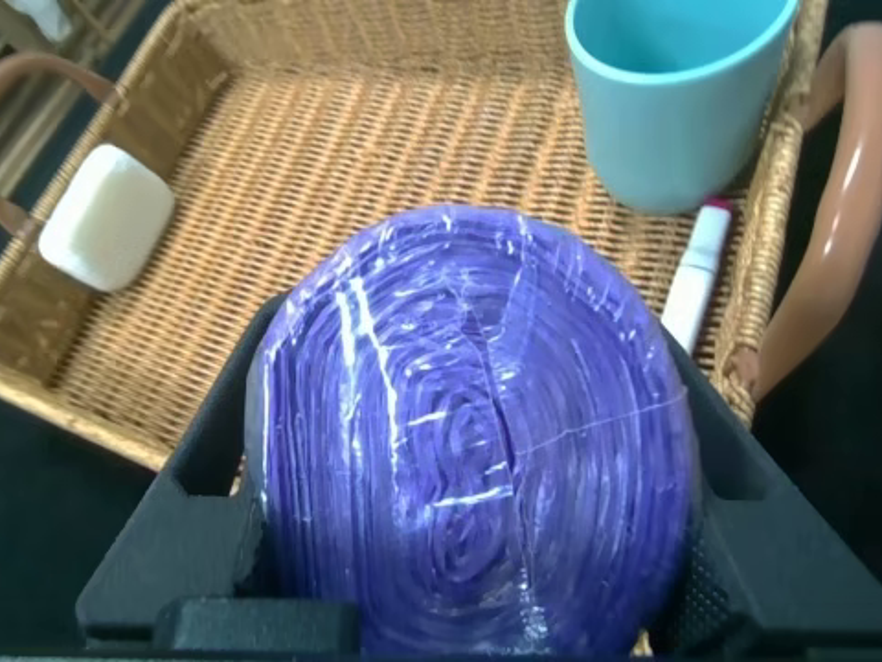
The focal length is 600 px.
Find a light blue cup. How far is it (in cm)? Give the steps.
Pixel: (678, 92)
Edge pixels: (581, 107), (767, 107)
Size in the image = 767 - 581 = 186 px
Physical size ≈ 6.7 cm
Distance from the camera = focal length * physical size / size in the image = 600 * 6.7 / 186 = 21.6 cm
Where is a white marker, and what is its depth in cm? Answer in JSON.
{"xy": [691, 276], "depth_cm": 25.1}
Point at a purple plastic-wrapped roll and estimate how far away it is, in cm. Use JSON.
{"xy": [474, 423], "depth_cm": 8.5}
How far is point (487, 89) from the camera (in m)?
0.358
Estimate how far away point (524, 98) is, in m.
0.344
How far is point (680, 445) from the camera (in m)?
0.086
